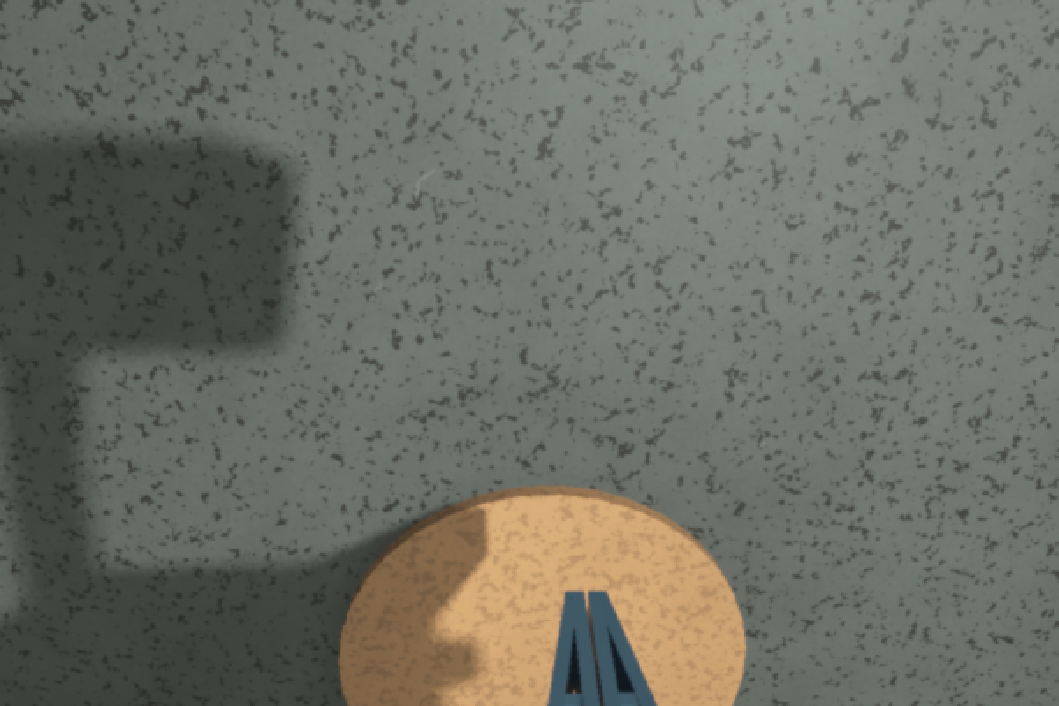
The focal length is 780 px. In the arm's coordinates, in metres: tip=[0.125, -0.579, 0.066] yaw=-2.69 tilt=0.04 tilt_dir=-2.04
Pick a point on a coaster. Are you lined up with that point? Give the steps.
Coaster: at (495, 618)
Where the gripper would land: (556, 463)
Gap right in the picture: about -0.014 m
Gap up in the picture: about -0.039 m
Picture right, in the arm's axes = (cos(yaw), sin(yaw)) = (cos(-2.69), sin(-2.69)) = (-0.900, -0.436)
Picture up, in the arm's axes = (-sin(yaw), cos(yaw)) = (0.436, -0.900)
Move = gap right * picture right + gap up * picture up = -0.014 * (-0.900, -0.436) + (-0.039) * (0.436, -0.900) = (-0.004, 0.041) m
Goal = tip + move = (0.125, -0.579) + (-0.004, 0.041) = (0.121, -0.538) m
Distance to move = sqrt((-0.004)^2 + 0.041^2) = 0.041 m
Lined up (within 0.02 m)? 0.041 >= 0.02, so no
